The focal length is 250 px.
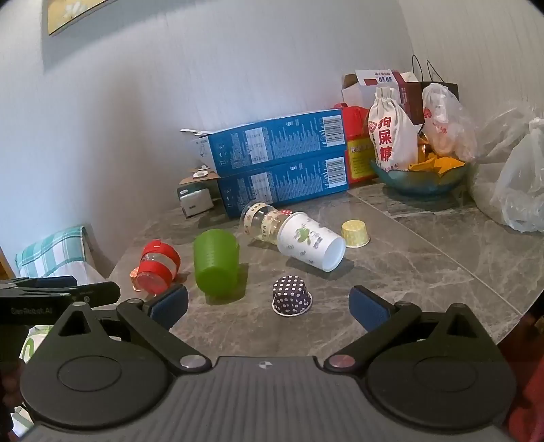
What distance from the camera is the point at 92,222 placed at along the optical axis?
751mm

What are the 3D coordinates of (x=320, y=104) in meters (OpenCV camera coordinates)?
(0.170, -0.409, 0.760)

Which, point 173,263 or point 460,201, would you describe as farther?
point 460,201

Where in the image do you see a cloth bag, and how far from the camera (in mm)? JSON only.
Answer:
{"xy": [393, 136], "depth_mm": 443}

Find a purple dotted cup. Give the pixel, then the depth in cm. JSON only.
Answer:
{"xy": [291, 296], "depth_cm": 27.7}

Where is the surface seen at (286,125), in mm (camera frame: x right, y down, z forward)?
(37, -222, 518)

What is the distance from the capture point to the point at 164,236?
0.593 meters

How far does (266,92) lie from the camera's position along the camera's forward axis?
0.716 meters

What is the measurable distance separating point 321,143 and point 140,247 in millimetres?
496

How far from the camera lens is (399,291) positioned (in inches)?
10.56

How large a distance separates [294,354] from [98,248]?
2.846 feet

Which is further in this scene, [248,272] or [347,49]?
[347,49]

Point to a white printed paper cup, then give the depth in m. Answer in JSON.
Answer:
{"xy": [311, 241], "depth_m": 0.317}

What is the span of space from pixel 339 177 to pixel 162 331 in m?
0.575

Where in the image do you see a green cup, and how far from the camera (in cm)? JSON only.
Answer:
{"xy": [215, 264], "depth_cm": 31.9}

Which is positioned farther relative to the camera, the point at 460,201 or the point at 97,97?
the point at 97,97

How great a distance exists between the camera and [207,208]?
683mm

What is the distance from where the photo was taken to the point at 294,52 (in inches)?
26.65

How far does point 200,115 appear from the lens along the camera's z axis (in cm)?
70.7

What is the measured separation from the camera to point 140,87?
0.630 m

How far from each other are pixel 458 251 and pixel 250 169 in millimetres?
437
